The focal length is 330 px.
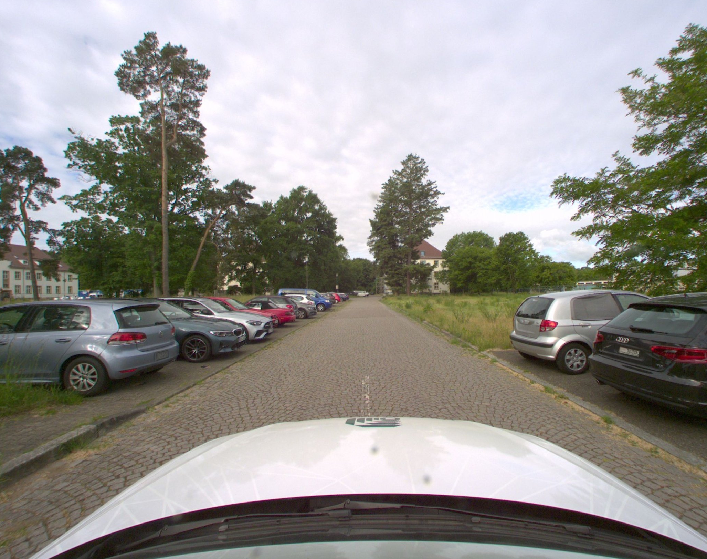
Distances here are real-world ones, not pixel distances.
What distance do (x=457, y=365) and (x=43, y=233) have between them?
6292 centimetres

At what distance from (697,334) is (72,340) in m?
8.08

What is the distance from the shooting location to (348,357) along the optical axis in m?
7.66

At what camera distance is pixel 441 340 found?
34.8 ft

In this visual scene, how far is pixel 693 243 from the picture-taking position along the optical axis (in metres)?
7.53

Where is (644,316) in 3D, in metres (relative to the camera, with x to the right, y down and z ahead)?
(4.16, 0.52, 4.57)

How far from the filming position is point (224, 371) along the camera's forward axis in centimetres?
690

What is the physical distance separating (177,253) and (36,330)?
161 feet

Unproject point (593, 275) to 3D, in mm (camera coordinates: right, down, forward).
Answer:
(8115, -149, 10895)

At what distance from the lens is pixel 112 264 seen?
239ft

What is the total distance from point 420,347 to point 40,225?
203ft

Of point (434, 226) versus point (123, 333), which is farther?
point (434, 226)

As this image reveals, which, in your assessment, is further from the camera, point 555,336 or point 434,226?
point 434,226

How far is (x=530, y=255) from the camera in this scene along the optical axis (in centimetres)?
5457

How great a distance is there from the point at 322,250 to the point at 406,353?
72.2 m

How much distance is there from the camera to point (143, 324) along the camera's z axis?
19.0 feet

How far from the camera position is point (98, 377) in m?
5.27

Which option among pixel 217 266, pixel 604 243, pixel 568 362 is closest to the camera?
pixel 568 362

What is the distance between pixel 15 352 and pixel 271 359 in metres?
4.28

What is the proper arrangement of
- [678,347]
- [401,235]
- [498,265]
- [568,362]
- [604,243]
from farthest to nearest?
[401,235] → [498,265] → [604,243] → [568,362] → [678,347]

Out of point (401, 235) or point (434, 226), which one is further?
point (401, 235)

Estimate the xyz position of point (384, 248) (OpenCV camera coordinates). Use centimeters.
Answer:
(666, -623, 6985)

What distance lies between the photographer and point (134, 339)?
5498mm
